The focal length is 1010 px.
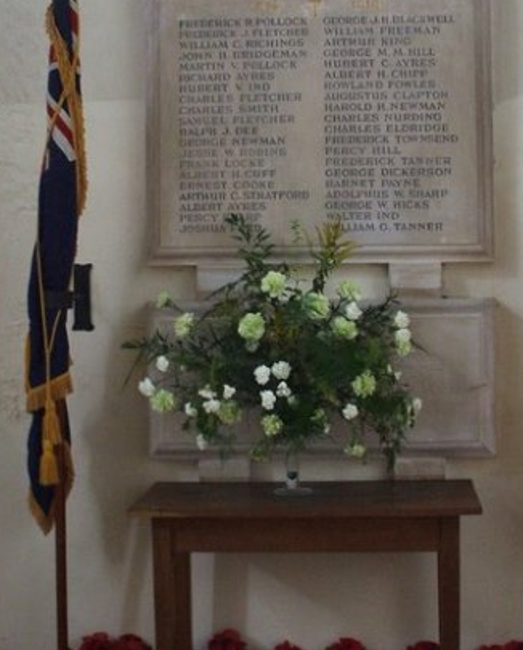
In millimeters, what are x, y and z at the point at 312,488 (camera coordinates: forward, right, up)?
(3076, 154, -499)

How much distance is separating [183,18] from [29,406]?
1.38 meters

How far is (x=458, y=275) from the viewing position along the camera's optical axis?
3304mm

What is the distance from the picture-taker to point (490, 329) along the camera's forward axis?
323cm

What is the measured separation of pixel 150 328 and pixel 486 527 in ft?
4.19

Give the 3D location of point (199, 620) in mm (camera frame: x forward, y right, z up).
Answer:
(3309, -202, -967)

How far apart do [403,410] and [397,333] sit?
0.75ft

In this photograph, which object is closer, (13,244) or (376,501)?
(376,501)

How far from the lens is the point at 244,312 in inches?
120

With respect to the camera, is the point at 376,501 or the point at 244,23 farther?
the point at 244,23

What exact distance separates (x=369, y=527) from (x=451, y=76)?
1496 mm

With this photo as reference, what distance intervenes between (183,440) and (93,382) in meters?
0.37

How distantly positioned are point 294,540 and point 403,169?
1.27 metres

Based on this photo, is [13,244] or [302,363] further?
[13,244]

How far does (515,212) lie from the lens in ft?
10.8

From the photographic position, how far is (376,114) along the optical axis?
3.32 m

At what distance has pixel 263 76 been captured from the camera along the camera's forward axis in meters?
3.36

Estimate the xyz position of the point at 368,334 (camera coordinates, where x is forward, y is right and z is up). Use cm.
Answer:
(305, 32, -3)

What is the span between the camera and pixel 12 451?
3433mm

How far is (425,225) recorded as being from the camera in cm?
329

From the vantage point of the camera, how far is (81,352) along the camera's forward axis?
3.40 m
